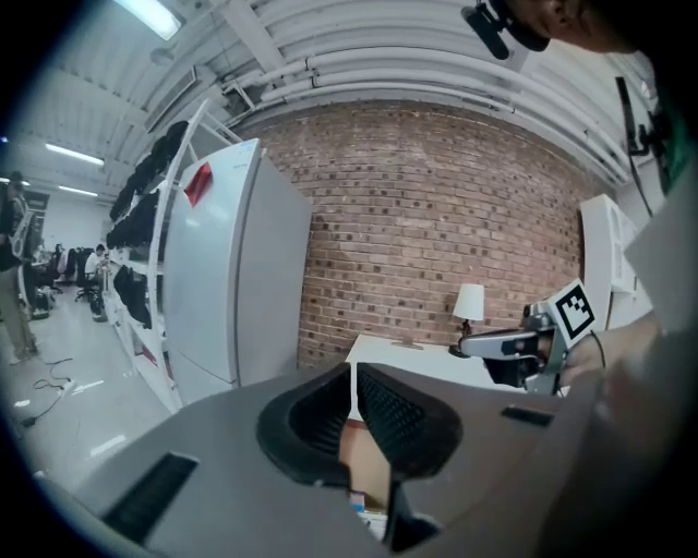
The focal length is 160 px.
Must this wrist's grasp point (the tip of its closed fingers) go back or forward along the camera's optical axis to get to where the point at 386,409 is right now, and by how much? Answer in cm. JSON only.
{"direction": "back", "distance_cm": 3.6}

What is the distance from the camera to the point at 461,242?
0.853 meters

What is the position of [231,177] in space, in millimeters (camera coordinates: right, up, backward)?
(-401, 342, -420)

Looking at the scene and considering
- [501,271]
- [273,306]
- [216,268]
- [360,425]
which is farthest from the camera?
[501,271]

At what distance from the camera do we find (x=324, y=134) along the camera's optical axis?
39.77 inches

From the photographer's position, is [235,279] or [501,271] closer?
[235,279]

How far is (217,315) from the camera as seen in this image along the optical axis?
0.433 m

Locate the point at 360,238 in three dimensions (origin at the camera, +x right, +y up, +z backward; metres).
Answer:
(0.047, 0.250, -0.966)

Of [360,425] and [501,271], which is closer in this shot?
[360,425]

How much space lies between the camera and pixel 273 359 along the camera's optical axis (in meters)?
0.708

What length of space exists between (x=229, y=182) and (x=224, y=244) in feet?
0.706

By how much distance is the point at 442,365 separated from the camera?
25.27 inches

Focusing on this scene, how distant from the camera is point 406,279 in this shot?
0.920 metres

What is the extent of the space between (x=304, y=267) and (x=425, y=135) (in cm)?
124.9

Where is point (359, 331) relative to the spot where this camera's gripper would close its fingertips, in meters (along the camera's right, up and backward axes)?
(0.033, -0.265, -0.863)

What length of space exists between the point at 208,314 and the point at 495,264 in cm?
141.4

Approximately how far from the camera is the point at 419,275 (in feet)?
2.969

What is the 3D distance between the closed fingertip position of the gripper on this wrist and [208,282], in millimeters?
580

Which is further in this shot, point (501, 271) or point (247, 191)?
point (501, 271)

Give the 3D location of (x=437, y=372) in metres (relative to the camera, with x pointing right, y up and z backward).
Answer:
(0.354, -0.385, -0.586)

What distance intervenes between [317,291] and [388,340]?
524 millimetres

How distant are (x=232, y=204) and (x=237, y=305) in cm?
32.8

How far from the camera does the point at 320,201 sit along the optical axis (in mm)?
1013

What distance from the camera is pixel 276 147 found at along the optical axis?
1.093 meters

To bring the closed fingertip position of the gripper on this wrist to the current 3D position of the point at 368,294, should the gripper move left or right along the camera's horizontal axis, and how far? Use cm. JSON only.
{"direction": "right", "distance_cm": 8.3}

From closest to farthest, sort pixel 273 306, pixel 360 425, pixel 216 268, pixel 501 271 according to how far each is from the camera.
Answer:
1. pixel 216 268
2. pixel 360 425
3. pixel 273 306
4. pixel 501 271

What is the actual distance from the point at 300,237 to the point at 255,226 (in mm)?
348
